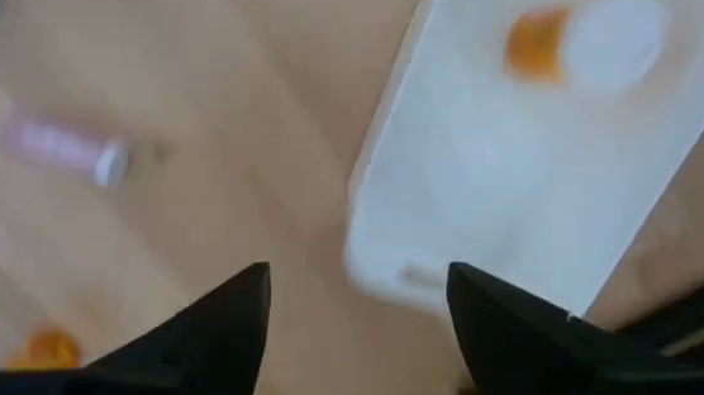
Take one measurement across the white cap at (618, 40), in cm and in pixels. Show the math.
Actual size ≈ 4.6 cm
Edge pixels: (568, 25), (661, 53)
Apparent size = √((661 − 568)² + (53 − 25)²) = 97 px
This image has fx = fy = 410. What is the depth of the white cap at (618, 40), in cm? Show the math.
Depth = focal length × actual size ÷ apparent size = 410 × 4.6 ÷ 97 = 19.4 cm
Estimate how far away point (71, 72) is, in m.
0.24
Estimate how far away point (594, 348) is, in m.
0.06
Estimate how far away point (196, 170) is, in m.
0.27
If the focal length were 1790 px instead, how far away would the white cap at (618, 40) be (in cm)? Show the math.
Depth = focal length × actual size ÷ apparent size = 1790 × 4.6 ÷ 97 = 84.9 cm
